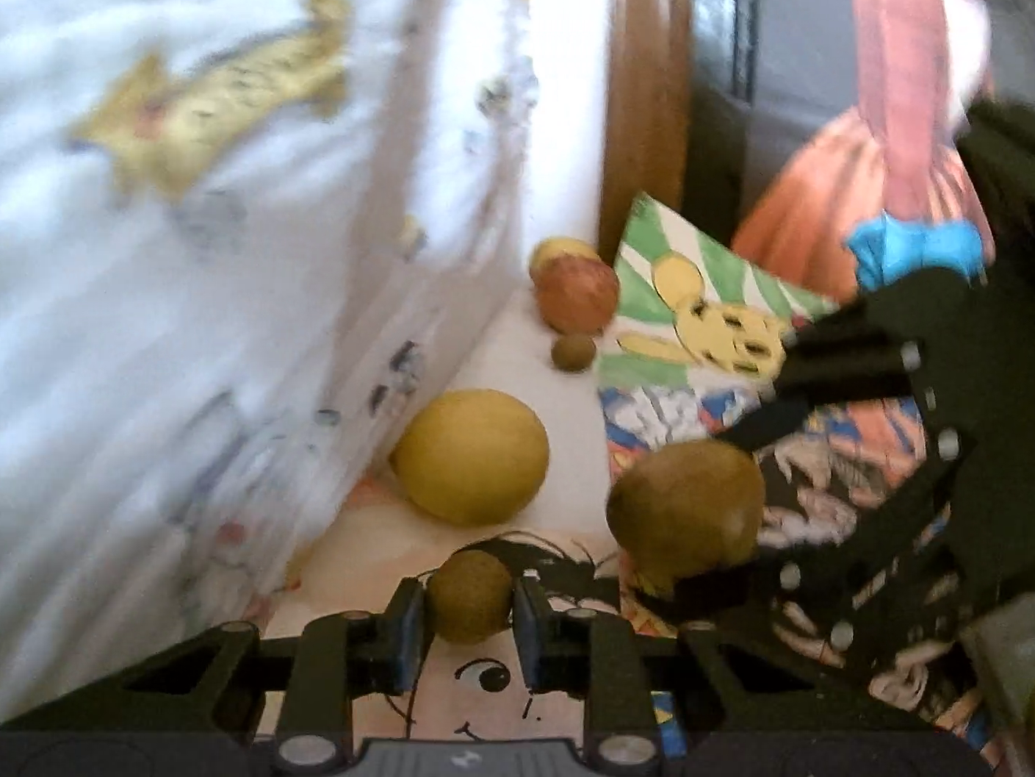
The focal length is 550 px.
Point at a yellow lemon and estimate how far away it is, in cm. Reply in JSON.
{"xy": [472, 456], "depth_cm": 20.3}
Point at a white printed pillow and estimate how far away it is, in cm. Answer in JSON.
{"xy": [131, 243], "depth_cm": 6.0}
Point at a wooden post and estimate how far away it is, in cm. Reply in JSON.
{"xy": [646, 96], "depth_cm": 37.8}
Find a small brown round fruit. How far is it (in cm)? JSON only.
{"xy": [468, 597], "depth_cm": 15.1}
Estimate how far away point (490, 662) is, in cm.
17.2
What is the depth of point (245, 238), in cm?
8.3
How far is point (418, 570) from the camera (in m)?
0.201
